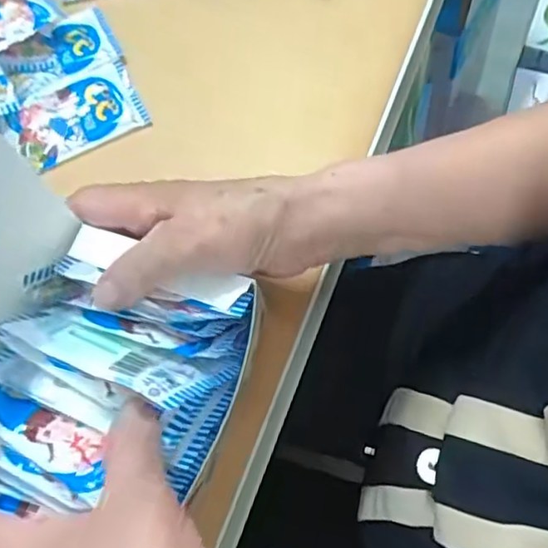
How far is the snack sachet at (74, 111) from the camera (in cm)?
44.0
